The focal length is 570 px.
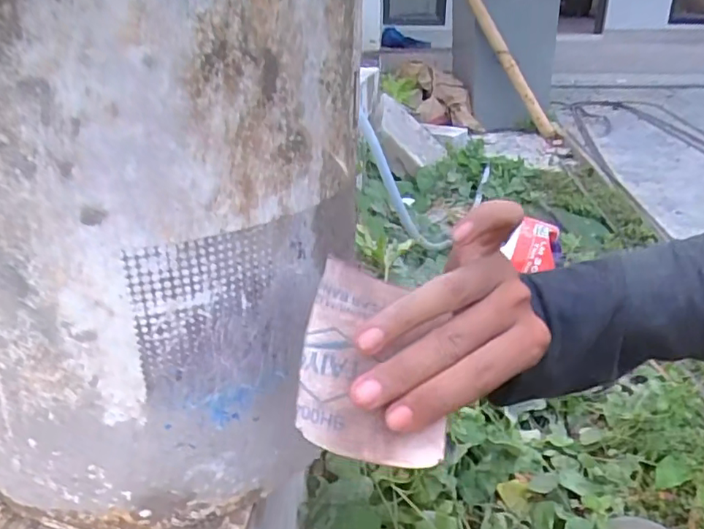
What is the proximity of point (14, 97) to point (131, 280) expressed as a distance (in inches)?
3.46

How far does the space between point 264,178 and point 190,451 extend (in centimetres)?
15.6

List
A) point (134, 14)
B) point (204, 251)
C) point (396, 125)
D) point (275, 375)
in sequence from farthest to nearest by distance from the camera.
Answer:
point (396, 125) > point (275, 375) > point (204, 251) > point (134, 14)

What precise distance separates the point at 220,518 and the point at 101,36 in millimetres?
269

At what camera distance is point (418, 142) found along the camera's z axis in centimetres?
216.0

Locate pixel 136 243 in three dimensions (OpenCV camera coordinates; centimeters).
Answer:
(-9.6, -0.9, 25.6)

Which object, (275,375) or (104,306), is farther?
(275,375)

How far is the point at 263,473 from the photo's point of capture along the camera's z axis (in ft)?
1.150

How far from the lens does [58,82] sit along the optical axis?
0.221 metres

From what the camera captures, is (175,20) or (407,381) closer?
(175,20)

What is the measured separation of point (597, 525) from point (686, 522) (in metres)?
0.137

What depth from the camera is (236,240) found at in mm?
277

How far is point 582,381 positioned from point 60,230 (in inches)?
12.65

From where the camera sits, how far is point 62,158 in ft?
0.765

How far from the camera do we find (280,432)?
0.347 m

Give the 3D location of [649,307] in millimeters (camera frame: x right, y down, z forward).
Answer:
(192, 28, 369)

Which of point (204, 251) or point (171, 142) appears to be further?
point (204, 251)

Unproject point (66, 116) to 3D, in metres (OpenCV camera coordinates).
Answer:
(-0.113, -0.059, 0.227)

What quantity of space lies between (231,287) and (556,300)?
0.673ft

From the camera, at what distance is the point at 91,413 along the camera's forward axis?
29.0 centimetres

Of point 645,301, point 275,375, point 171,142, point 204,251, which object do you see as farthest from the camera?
point 645,301

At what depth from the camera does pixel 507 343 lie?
0.278 meters

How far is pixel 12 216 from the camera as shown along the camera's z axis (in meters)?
0.243
